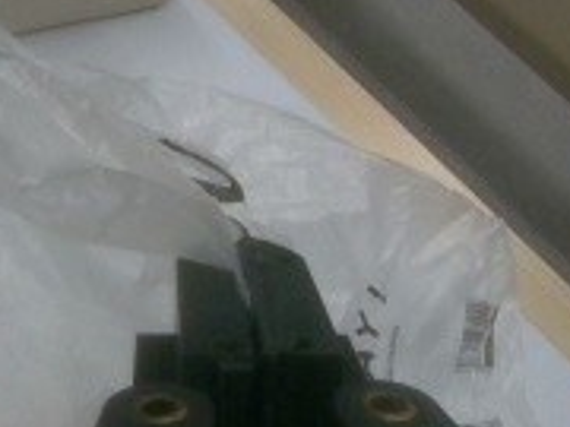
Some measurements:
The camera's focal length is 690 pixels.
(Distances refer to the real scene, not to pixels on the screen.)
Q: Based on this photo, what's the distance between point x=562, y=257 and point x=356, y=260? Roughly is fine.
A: 1.66 meters.
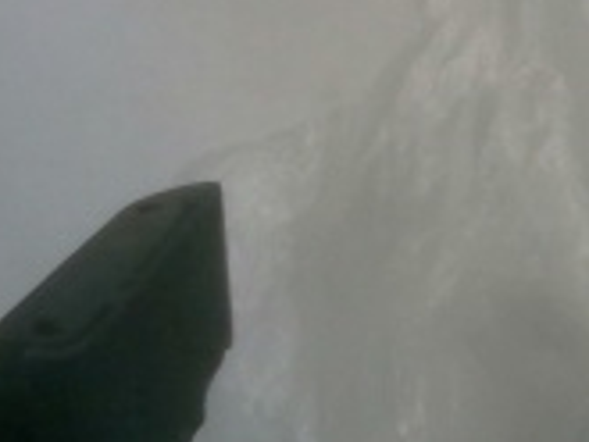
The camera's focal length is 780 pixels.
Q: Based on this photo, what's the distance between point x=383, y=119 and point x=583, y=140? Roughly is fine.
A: 0.04 meters.
